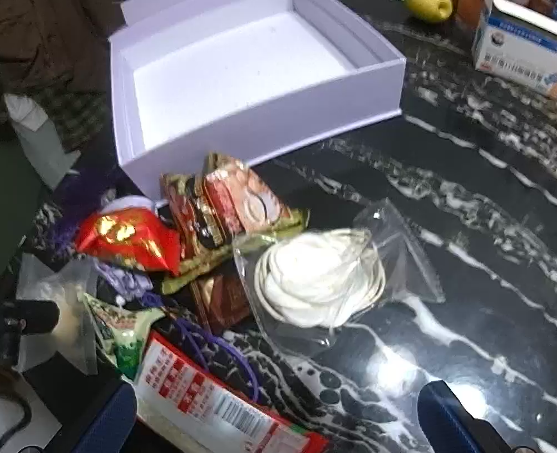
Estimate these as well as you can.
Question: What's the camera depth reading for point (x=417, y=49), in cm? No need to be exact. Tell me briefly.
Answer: 31 centimetres.

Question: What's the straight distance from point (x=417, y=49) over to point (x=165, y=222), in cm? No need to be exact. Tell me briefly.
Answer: Approximately 31 centimetres.

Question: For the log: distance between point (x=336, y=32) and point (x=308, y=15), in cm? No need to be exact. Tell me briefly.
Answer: ~6 centimetres

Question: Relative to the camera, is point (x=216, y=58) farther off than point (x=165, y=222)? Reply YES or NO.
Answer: YES.

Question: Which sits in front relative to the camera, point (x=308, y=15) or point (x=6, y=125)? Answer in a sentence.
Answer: Point (x=308, y=15) is closer.

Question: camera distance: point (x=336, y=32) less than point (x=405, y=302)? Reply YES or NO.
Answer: NO.

